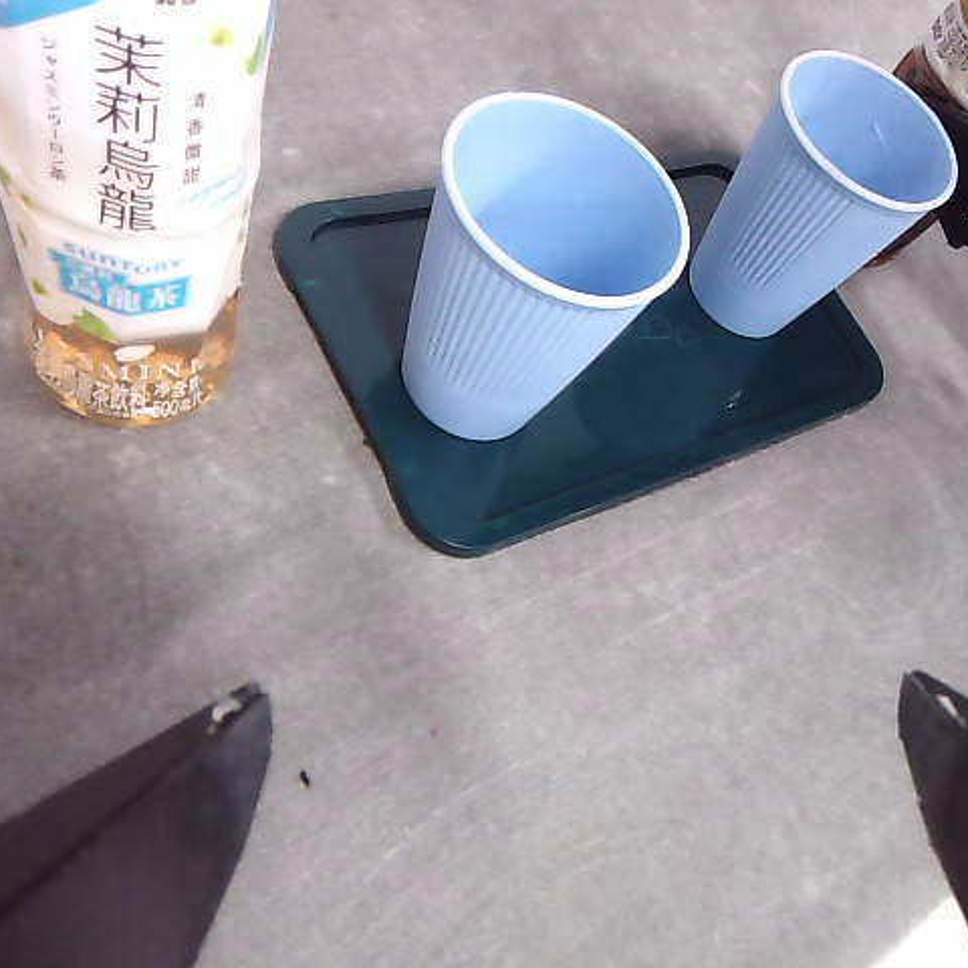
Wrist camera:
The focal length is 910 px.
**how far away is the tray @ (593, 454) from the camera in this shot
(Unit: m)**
About 0.381 metres.

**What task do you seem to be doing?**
Handling cups around a tray

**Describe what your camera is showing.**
Two light blue ribbed cups, one on a dark teal tray-like lid and the other at its far edge, stand on a grey surface, with a Suntory jasmine oolong tea bottle on the left, part of a dark bottle on the right, and dark gripper fingertips at the bottom.

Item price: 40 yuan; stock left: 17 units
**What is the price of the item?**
The item's price is 40 yuan.

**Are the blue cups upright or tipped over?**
Both blue cups are standing upright.

